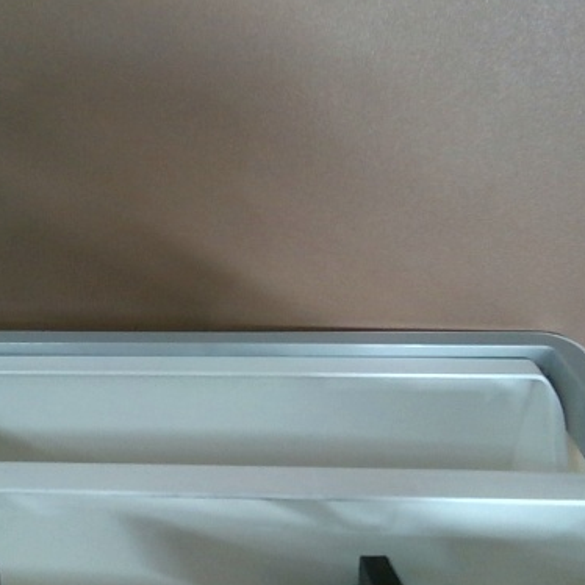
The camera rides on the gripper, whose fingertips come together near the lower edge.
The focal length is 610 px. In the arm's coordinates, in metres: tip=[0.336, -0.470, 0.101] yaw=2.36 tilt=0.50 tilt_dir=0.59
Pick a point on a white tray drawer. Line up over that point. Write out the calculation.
White tray drawer: at (186, 501)
Where the gripper would land: (190, 537)
Offset right in the image ≈ -0.001 m
Offset up in the image ≈ 0.013 m
Image right, in the arm's axes = (cos(yaw), sin(yaw)) = (cos(2.36), sin(2.36)) = (-0.710, 0.704)
Image up, in the arm's axes = (-sin(yaw), cos(yaw)) = (-0.704, -0.710)
Move = offset right × image right + offset up × image up = -0.001 × (-0.710, 0.704) + 0.013 × (-0.704, -0.710) = (-0.008, -0.010) m
Goal = tip + move = (0.336, -0.470) + (-0.008, -0.010) = (0.328, -0.480) m
Length of the move = √((-0.008)² + (-0.010)²) = 0.013 m
Lined up to begin with (within 0.02 m)? 0.013 < 0.02, so yes
